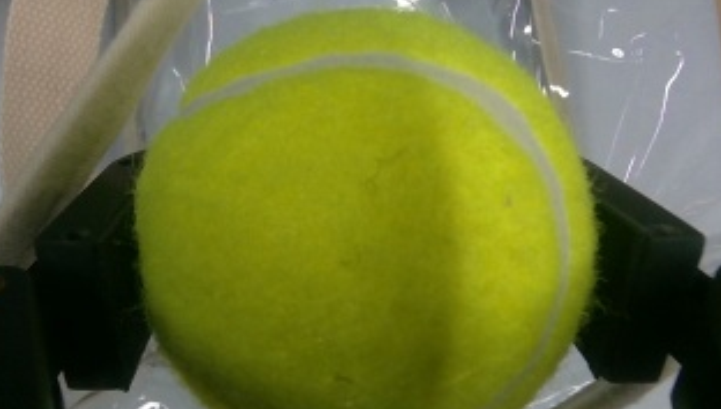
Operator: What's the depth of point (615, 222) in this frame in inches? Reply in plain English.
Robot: I'd say 3.3 inches.
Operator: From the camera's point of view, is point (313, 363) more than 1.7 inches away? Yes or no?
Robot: yes
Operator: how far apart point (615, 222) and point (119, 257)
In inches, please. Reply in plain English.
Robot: ~3.1 inches
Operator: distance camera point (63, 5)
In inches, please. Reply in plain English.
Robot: 5.1 inches from the camera.
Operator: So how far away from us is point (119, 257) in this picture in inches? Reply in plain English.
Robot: Somewhere near 2.9 inches.
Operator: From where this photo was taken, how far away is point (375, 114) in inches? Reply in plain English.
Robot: Depth: 2.4 inches.
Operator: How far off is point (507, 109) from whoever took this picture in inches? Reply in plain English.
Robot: It's 2.6 inches away.
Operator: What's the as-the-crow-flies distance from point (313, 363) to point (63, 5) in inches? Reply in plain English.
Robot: roughly 4.9 inches
